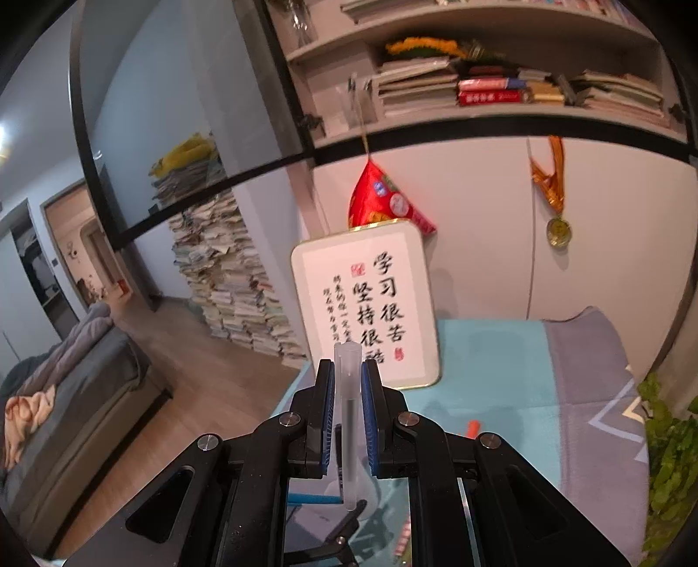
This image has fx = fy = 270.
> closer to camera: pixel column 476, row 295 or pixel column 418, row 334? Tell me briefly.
Pixel column 418, row 334, by the look of it.
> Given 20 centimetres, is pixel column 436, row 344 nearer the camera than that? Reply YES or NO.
NO
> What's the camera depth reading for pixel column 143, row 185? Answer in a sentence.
The depth is 30.3 centimetres.
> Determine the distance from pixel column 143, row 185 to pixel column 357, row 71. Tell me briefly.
Straight line: 54.5 centimetres.
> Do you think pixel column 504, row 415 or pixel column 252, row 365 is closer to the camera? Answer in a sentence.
The closer one is pixel column 504, row 415.
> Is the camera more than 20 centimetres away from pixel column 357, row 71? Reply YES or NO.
YES
